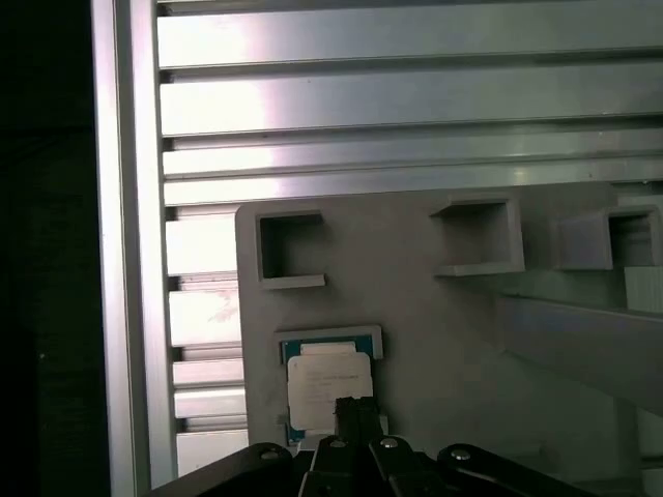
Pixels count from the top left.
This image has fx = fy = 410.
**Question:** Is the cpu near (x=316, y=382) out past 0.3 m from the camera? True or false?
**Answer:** false

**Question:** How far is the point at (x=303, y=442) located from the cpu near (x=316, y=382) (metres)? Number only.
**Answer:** 0.033

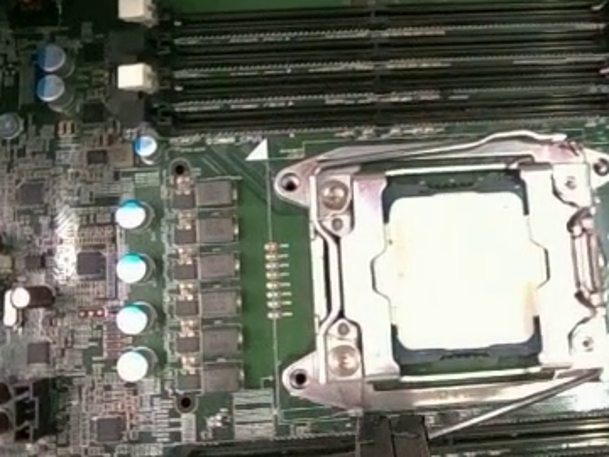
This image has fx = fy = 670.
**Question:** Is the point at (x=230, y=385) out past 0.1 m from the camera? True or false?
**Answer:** true

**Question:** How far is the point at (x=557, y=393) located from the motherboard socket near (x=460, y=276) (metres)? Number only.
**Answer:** 0.045

